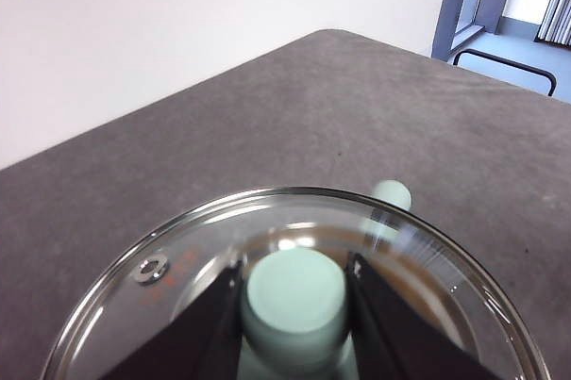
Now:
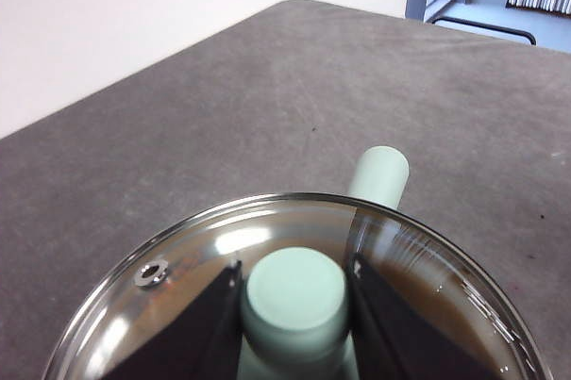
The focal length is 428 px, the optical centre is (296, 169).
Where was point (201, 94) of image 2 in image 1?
[244, 113]
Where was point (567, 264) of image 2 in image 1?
[541, 292]
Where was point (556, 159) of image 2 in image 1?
[547, 202]
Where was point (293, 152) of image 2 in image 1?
[320, 172]
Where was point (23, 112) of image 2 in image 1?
[95, 115]
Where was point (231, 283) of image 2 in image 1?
on the gripper
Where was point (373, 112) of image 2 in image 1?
[392, 144]
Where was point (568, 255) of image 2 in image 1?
[543, 284]
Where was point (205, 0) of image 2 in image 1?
[253, 27]
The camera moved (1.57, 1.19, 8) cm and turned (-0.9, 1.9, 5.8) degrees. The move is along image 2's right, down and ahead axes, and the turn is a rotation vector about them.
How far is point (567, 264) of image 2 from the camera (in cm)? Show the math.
Same point in image 1: (541, 292)
Lens distortion: small
Corrected for the turn = (541, 292) rotated by (0.9, -1.9, -5.8) degrees = (532, 259)
Disparity in x = 532 - 567 = -35 px
Pixels from centre = 532 - 296 = 236 px
Depth = (focal length × move right - pixels from centre × move ahead) / disparity = (428 × 1.57 - 236 × 8) / (-35) = (671.96 - 1888) / (-35) = -1216.04 / (-35) = 34.7 cm
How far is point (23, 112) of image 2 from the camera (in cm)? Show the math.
Same point in image 1: (95, 115)
Lens distortion: small
Corrected for the turn = (95, 115) rotated by (0.9, -1.9, -5.8) degrees = (72, 129)
Disparity in x = 72 - 23 = 49 px
Pixels from centre = 72 - 296 = -224 px
Depth = (focal length × move right - pixels from centre × move ahead) / disparity = (428 × 1.57 - (-224) × 8) / 49 = (671.96 - (-1792)) / 49 = 2463.96 / 49 = 50.3 cm
